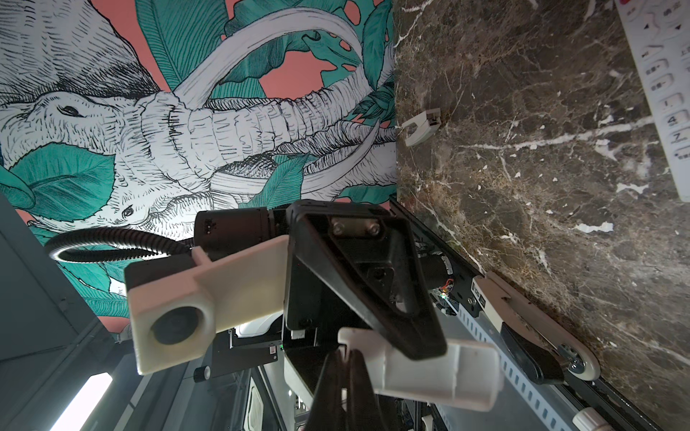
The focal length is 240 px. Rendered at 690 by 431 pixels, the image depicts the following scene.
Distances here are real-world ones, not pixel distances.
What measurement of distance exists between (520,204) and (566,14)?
17.6cm

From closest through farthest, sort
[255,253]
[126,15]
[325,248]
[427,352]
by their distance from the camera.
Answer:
1. [427,352]
2. [325,248]
3. [255,253]
4. [126,15]

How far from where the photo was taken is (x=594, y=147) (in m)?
0.215

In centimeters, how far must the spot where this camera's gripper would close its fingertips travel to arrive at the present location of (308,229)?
5.5

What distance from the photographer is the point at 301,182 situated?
688mm

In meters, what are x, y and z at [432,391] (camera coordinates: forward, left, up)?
(0.086, -0.032, -0.056)

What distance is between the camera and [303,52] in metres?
0.573

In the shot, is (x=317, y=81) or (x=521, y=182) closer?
(x=521, y=182)

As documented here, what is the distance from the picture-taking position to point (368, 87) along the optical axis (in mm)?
629

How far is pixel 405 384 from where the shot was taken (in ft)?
0.289

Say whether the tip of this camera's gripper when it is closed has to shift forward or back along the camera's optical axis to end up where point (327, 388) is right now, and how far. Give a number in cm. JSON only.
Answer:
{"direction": "back", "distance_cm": 2.4}

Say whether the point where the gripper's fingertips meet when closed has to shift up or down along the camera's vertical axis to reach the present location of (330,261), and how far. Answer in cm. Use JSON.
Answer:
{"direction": "up", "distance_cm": 3.5}

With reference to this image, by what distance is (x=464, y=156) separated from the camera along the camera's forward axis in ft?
1.268

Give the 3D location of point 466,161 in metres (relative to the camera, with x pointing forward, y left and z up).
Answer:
(0.384, -0.197, 0.093)

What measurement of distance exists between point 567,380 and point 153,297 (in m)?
0.410

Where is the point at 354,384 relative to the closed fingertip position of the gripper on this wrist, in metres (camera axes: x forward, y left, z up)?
(-0.023, -0.005, 0.006)

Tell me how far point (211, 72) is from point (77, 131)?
33.4cm

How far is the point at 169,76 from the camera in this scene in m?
0.548

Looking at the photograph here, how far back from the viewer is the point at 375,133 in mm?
677

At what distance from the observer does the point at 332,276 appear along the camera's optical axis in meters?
0.103

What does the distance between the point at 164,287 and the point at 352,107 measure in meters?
0.626

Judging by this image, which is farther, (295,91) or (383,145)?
(383,145)

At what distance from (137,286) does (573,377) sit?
411mm

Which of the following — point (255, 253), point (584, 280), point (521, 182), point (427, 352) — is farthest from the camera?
point (521, 182)

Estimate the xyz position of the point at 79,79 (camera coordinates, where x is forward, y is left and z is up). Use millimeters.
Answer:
(523, 568, 293)

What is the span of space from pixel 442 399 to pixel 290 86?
0.651 meters

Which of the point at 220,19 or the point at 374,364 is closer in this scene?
the point at 374,364
